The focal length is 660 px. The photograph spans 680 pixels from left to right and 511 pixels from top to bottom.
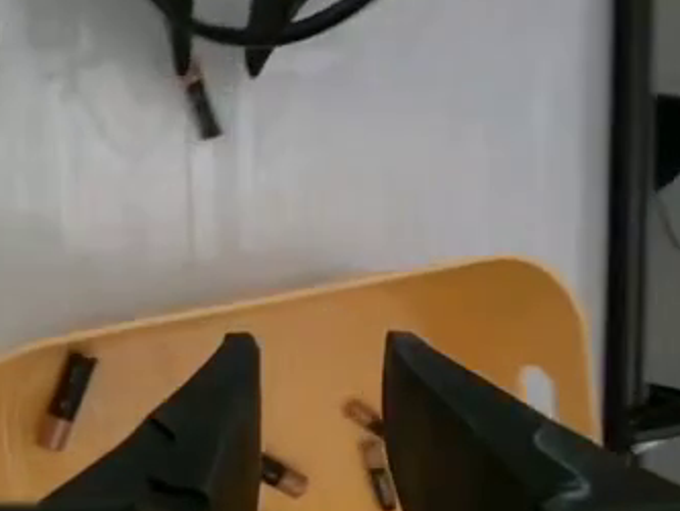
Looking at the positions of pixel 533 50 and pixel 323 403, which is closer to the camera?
pixel 323 403

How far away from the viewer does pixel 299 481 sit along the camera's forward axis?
376 millimetres

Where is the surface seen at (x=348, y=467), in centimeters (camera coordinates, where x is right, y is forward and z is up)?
(0.4, 39.0, -12.4)

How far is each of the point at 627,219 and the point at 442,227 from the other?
0.144m

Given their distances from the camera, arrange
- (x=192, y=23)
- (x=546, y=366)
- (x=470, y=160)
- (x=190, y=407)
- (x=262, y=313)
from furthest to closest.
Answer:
(x=470, y=160) → (x=262, y=313) → (x=546, y=366) → (x=192, y=23) → (x=190, y=407)

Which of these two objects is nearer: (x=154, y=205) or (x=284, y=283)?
(x=154, y=205)

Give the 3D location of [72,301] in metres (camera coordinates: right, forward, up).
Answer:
(-0.135, 0.324, -0.023)

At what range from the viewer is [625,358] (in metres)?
0.480

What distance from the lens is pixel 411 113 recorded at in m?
0.411

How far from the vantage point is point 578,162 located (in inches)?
18.54

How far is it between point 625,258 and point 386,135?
0.647 ft

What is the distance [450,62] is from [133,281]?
0.235m

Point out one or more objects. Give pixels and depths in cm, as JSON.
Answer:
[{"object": "yellow tray", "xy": [511, 338], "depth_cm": 34.8}]

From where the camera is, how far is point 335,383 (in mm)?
386

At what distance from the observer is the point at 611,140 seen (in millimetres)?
483

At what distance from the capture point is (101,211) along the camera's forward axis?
1.081 feet

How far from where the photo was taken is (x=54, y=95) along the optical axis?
319 millimetres

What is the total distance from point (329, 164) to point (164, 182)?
3.83 inches
